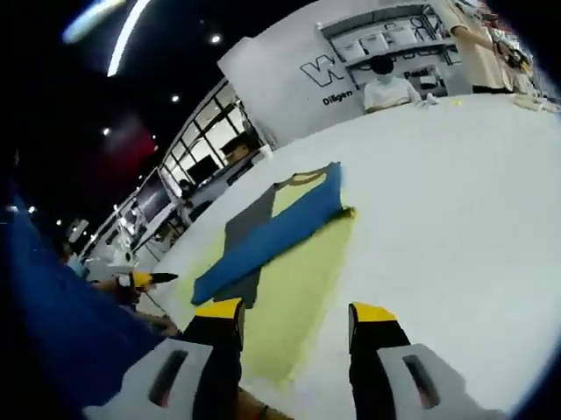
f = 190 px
<question>which one closer to camera, the surface at column 320, row 171 or the surface at column 230, row 181?</question>
<answer>The surface at column 320, row 171</answer>
<question>Work out whether the surface at column 440, row 172 or the surface at column 332, row 63 is the more distant one.</question>
<answer>The surface at column 332, row 63</answer>
<question>what is distance of the surface at column 314, row 270 to the camera
(Unit: centimeters)</question>
<answer>21 cm</answer>
<question>Say which is nearer to the lens: the surface at column 417, row 337 or the surface at column 373, row 83.</question>
<answer>The surface at column 417, row 337</answer>
<question>What's the length of the vector from the surface at column 314, row 270 to the surface at column 230, row 181, in centimeters?</question>
<answer>243 cm</answer>
